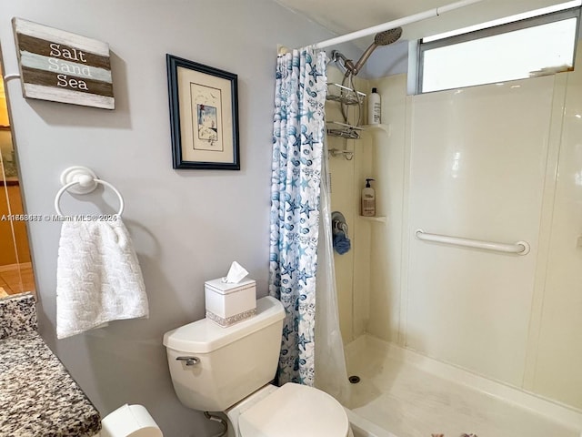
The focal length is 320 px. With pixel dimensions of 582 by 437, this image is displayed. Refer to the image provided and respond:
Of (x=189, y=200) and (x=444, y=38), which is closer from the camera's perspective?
(x=189, y=200)

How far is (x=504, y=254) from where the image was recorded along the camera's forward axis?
180cm

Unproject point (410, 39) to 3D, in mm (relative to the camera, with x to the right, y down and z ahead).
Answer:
(721, -1077, 1905)

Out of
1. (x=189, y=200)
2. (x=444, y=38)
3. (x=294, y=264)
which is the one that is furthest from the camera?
(x=444, y=38)

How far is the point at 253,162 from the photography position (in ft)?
4.99

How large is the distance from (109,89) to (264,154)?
0.71 metres

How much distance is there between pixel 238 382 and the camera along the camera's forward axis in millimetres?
1271

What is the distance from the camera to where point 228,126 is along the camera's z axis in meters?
1.39

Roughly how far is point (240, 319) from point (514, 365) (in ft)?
5.46

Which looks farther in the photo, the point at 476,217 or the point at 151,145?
the point at 476,217

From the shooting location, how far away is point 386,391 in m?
1.97

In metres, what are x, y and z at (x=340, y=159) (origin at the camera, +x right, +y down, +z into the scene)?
(0.32, -0.38, 2.04)

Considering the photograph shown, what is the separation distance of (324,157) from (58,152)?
1.07 m

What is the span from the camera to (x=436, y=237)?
6.56 ft

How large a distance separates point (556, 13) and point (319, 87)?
4.36 ft

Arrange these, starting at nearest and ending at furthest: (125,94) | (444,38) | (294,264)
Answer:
(125,94)
(294,264)
(444,38)

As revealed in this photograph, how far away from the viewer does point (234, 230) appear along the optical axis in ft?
4.82

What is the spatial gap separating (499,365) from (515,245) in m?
0.74

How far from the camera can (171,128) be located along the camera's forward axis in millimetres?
1206

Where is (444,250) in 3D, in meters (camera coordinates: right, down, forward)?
(0.98, 0.21, 2.02)

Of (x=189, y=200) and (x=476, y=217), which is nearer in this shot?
(x=189, y=200)

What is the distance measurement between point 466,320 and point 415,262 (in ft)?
1.49

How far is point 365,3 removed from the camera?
1.58 meters
